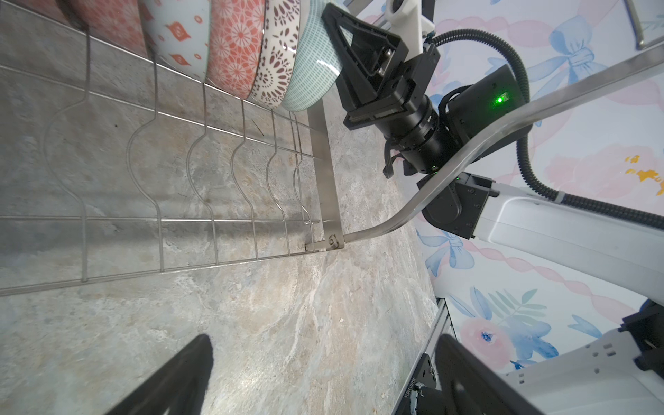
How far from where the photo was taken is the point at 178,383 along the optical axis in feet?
0.231

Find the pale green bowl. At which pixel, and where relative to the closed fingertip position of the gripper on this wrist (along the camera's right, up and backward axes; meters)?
(312,72), offset (-0.013, 0.175, -0.126)

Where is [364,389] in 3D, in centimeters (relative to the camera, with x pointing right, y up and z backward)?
(5.8, -25.3, -35.5)

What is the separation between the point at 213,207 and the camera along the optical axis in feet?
0.799

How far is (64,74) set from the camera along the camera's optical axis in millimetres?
180

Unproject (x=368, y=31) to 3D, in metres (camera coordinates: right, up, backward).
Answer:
(0.039, 0.159, -0.219)

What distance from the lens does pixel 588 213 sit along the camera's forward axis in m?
0.215

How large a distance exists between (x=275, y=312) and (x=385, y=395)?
0.266 meters

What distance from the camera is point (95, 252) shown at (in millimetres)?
172

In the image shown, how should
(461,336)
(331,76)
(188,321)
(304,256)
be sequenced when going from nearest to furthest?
1. (188,321)
2. (331,76)
3. (304,256)
4. (461,336)

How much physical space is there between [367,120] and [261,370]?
27.6 centimetres

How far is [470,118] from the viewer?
0.760 feet

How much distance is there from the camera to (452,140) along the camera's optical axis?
0.884 feet

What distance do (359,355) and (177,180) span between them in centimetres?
33.8

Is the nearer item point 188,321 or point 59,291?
point 59,291

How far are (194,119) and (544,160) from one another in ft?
2.151

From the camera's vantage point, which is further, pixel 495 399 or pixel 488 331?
pixel 488 331

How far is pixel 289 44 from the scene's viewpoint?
19.8 centimetres
